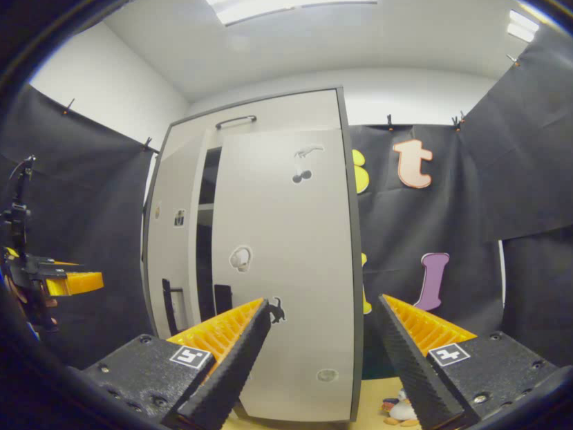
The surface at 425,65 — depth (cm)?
124.2 cm
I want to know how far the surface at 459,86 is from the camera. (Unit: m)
1.090 m
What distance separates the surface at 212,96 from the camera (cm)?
182.2 cm
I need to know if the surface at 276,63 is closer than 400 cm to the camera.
Yes
